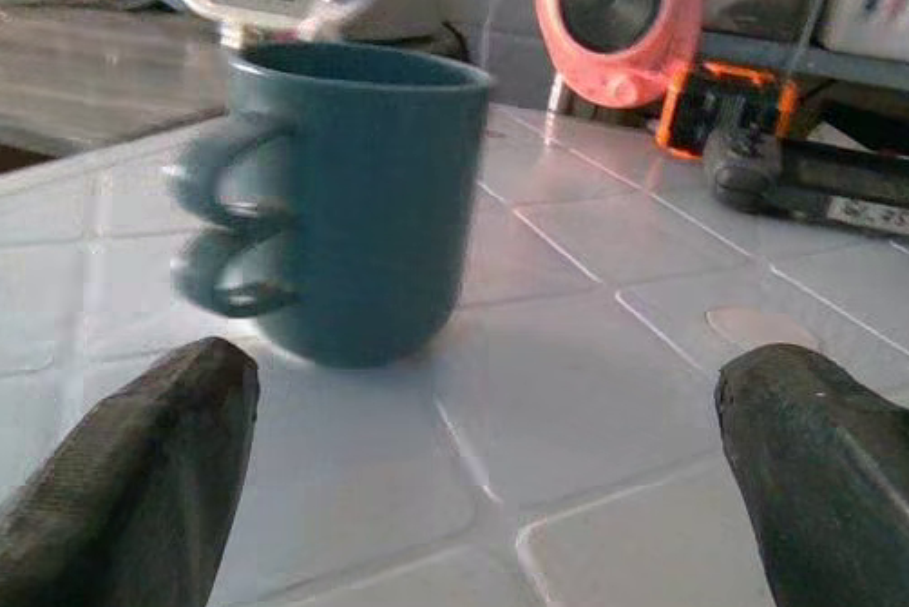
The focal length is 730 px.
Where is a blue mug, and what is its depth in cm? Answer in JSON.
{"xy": [344, 202], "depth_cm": 19.4}
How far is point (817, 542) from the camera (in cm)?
7.6
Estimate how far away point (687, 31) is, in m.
0.551
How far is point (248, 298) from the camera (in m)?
0.200
